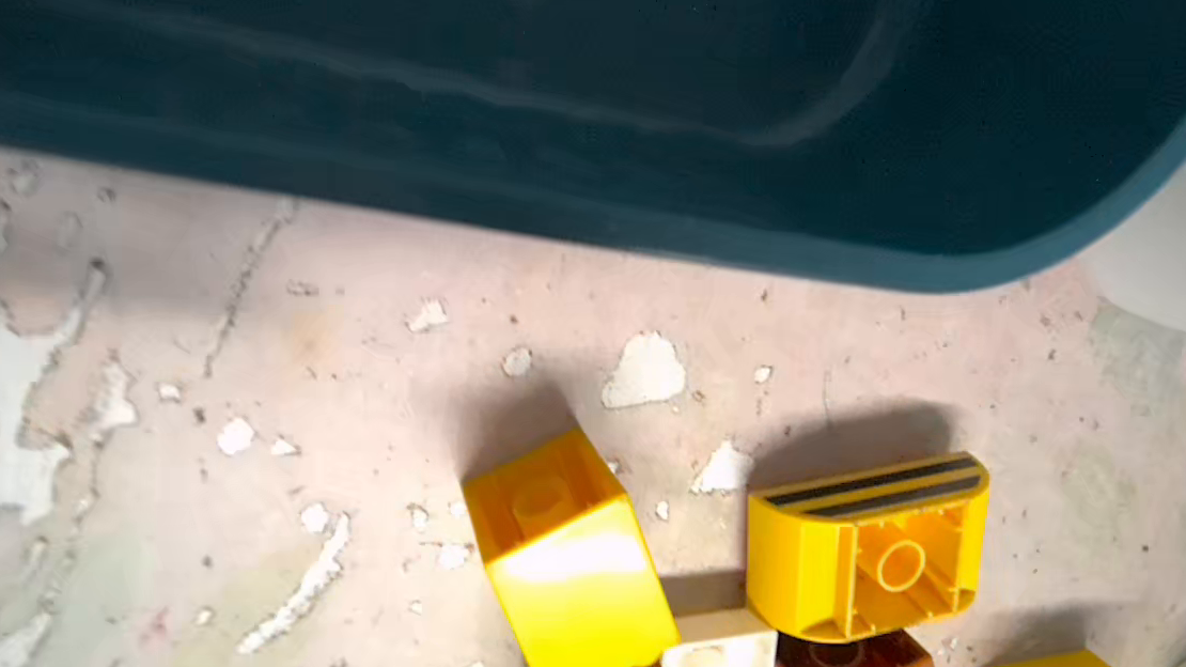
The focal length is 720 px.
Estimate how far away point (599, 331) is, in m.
0.170
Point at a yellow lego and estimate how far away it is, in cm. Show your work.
Location: (863, 544)
Edges: (746, 577), (983, 531)
Span in the image = √((983 - 746)² + (577 - 531)²) = 241 px
Real span ≈ 6.0 cm
Depth = focal length × real span / span in the image = 720 × 6.0 / 241 = 17.9 cm
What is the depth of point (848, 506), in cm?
17.8
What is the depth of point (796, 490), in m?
0.185
